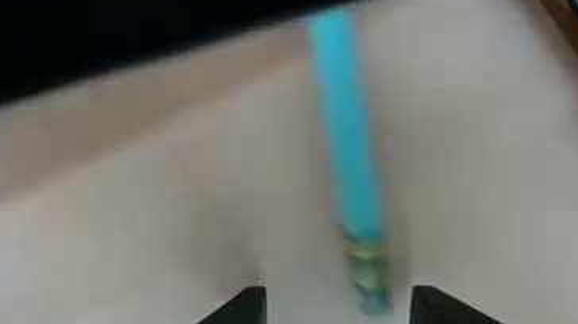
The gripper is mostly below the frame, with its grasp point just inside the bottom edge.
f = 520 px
[request] Vertical offset of the teal pen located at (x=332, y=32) w.r.t. gripper axis, end-effector frame. (in cm)
[reply] 5.6 centimeters up
[request] What lateral offset separates the teal pen from the gripper's fingertips, in cm?
[reply] 0.3 centimeters to the left
